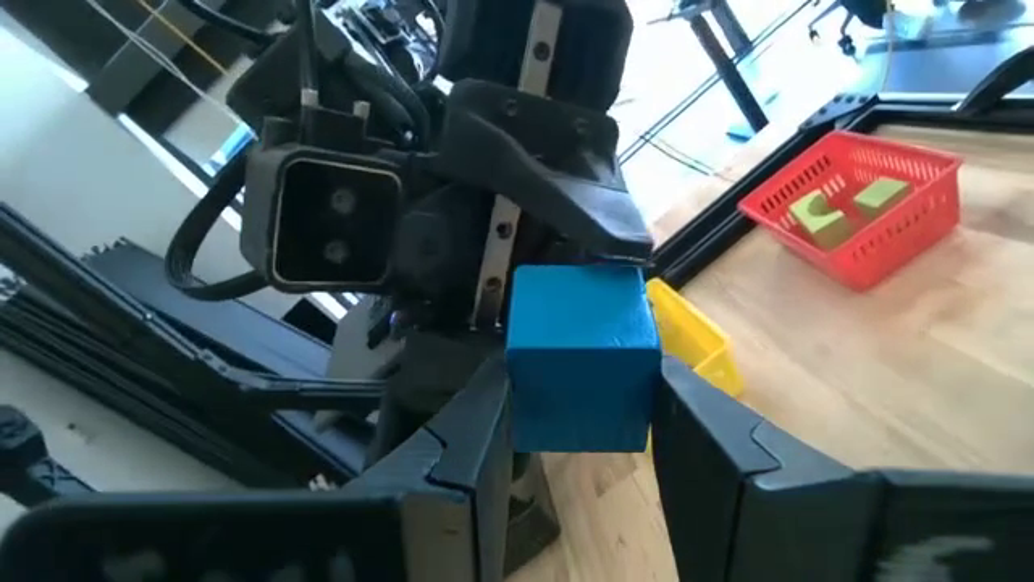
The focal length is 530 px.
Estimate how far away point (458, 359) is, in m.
0.173
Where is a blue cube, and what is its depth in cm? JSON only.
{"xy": [584, 351], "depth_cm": 9.9}
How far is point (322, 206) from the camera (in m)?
0.176
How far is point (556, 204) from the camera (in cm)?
13.6
